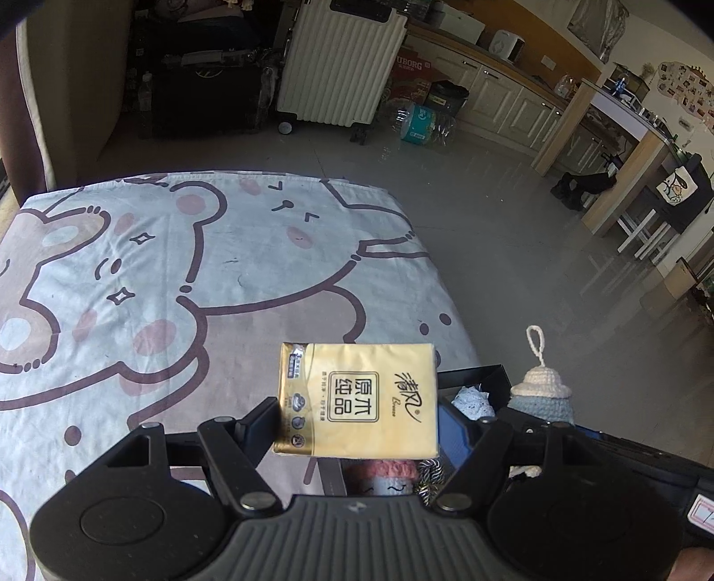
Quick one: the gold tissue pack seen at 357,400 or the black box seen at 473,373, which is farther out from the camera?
Of the pair the black box seen at 473,373 and the gold tissue pack seen at 357,400, the one farther out is the black box.
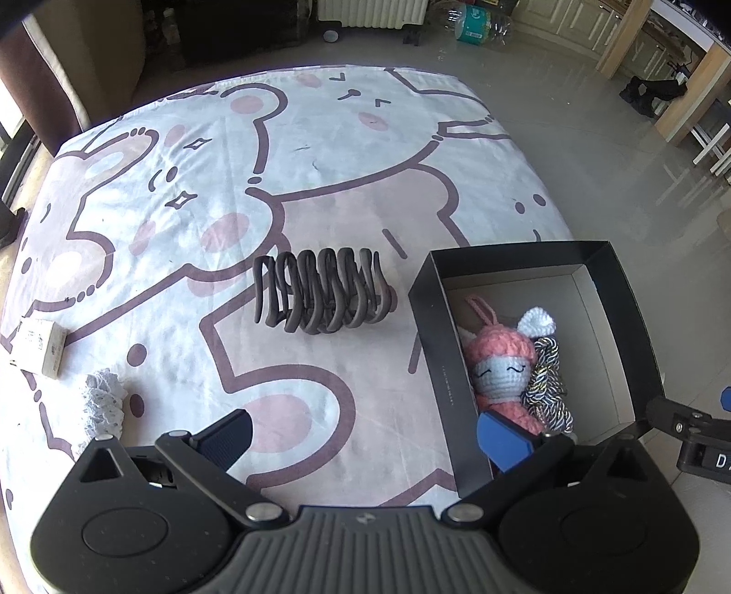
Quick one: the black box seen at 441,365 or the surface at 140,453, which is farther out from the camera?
Of the pair the surface at 140,453 and the black box seen at 441,365, the one farther out is the black box seen at 441,365.
